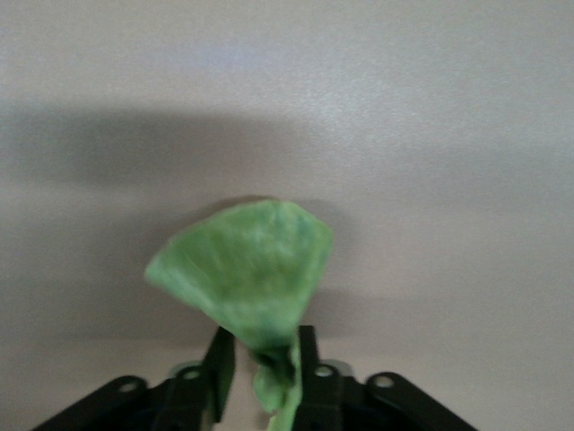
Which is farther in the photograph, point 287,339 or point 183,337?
point 183,337

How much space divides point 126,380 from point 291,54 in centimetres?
13.4

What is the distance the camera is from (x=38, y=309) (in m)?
0.161

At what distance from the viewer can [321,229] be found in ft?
0.504

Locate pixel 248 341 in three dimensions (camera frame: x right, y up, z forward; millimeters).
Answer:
(-16, -50, 140)

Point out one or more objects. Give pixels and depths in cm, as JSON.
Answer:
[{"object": "lettuce", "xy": [243, 270], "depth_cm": 14.2}]

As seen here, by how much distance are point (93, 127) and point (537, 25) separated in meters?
0.193

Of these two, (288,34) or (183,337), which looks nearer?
(288,34)

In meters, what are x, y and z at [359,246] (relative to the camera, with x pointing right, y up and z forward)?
(0.033, -0.014, 0.166)

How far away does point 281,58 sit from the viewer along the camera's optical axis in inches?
5.61

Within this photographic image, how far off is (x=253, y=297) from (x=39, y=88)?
0.120 meters

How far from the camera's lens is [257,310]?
14.0cm

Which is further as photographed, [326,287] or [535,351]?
[535,351]

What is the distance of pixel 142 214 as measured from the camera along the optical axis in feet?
0.505

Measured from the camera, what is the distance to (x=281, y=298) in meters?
0.142

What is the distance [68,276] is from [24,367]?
0.180 feet

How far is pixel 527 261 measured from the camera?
6.93 inches

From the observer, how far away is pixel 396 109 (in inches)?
5.96
